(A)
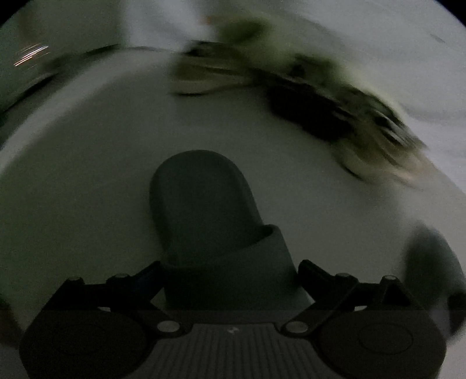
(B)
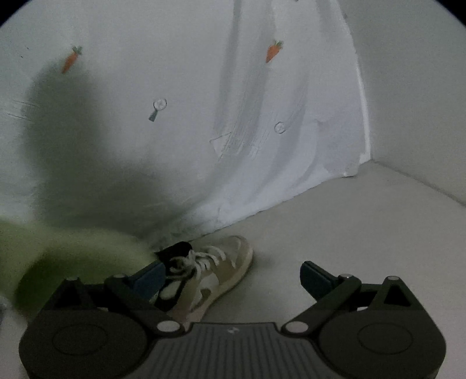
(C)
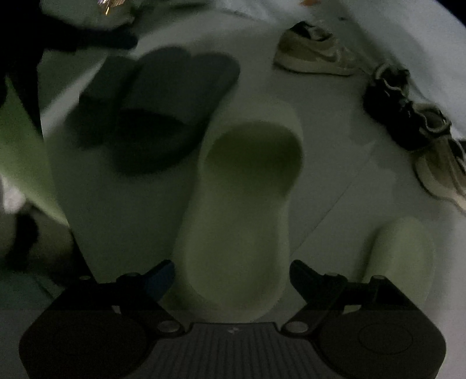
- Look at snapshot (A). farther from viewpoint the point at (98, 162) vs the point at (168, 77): point at (168, 77)
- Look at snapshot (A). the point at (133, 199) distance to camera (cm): 24.5
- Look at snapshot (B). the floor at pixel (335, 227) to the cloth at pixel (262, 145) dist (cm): 25.0
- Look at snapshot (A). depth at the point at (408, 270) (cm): 22.7
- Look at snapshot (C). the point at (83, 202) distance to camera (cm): 21.5
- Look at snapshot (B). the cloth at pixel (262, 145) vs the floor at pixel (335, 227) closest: floor
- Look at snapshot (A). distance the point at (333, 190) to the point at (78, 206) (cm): 35.1
